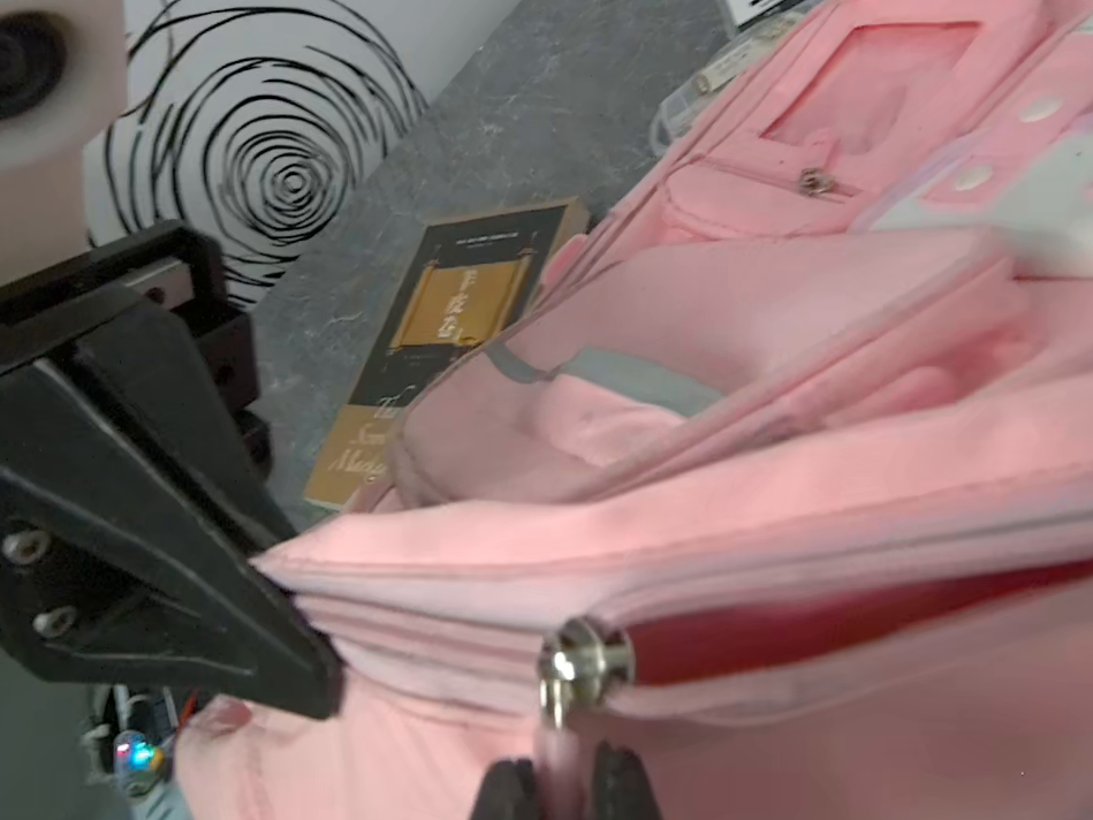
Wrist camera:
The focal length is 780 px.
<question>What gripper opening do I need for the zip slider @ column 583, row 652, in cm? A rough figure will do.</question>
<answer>Approx. 1 centimetre.</answer>
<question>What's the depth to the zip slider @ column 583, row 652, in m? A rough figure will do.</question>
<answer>Approx. 0.08 metres.</answer>
